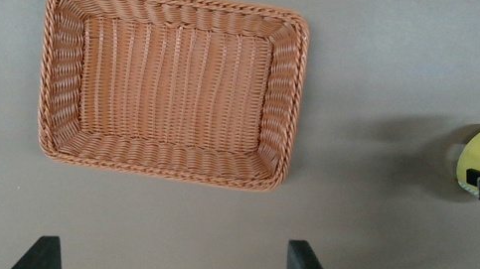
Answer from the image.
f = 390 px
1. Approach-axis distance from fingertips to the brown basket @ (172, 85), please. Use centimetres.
Roughly 41.0 cm.
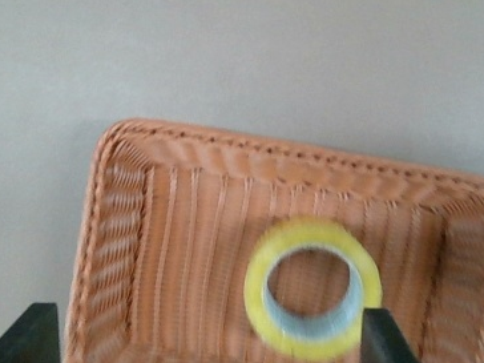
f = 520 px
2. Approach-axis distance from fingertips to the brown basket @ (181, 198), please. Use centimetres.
Roughly 31.1 cm.
